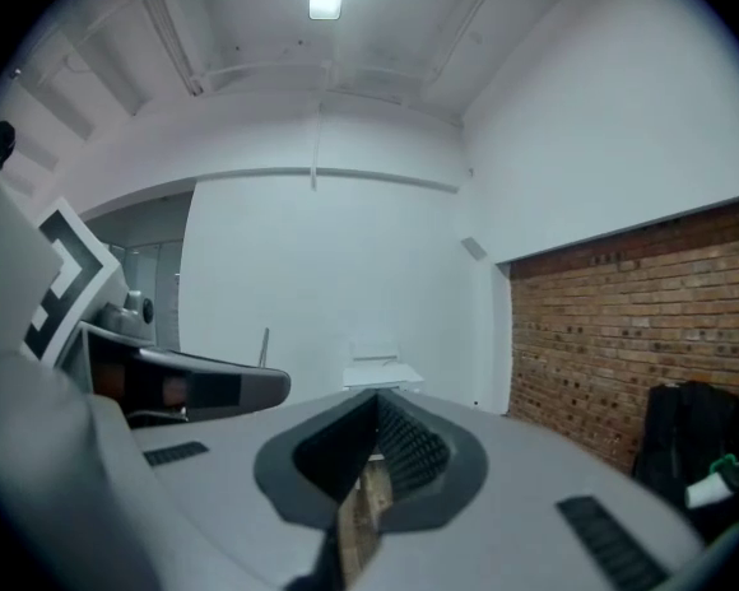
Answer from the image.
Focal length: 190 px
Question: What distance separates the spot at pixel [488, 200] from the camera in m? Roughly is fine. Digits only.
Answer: 1.30

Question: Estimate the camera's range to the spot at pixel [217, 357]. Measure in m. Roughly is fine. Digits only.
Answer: 1.14

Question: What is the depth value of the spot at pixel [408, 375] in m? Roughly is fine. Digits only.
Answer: 1.07

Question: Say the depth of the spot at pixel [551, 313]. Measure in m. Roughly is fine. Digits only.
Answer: 0.98

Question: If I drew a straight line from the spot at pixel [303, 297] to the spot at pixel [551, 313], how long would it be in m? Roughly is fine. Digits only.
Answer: 1.67

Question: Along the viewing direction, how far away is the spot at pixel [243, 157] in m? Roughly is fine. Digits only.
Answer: 1.16

